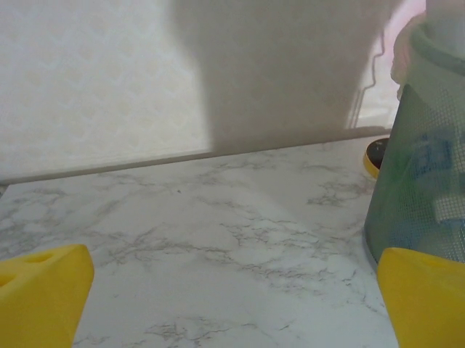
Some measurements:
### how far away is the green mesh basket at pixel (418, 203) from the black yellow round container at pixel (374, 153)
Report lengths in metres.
About 0.301 m apart.

